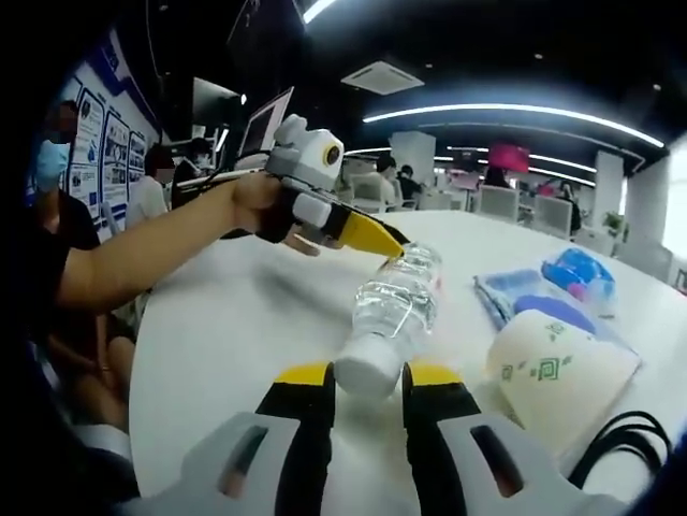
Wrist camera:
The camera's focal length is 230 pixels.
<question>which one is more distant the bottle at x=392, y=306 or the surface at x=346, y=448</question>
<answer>The bottle at x=392, y=306.</answer>
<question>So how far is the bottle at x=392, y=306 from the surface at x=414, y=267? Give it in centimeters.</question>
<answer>Around 4.7 cm.</answer>
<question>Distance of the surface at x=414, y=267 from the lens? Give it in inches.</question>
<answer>Around 6.6 in.</answer>
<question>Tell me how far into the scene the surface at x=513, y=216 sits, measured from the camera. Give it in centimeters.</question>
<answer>Around 197.0 cm.</answer>
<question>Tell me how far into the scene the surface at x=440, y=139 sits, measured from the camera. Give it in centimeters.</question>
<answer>Around 454.4 cm.</answer>
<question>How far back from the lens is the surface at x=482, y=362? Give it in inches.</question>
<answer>Around 5.7 in.</answer>
